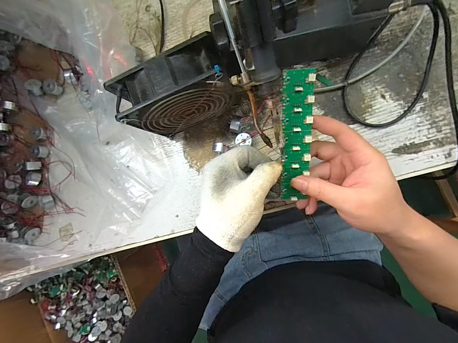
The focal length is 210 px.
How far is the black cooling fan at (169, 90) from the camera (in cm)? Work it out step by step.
Opposite edges: (115, 118), (221, 65)
Actual size: about 14.2 cm
Size in the image = sqrt((221 - 115)^2 + (118 - 65)^2) = 119 px
Distance = focal length * actual size / size in the image = 210 * 14.2 / 119 = 25.1 cm
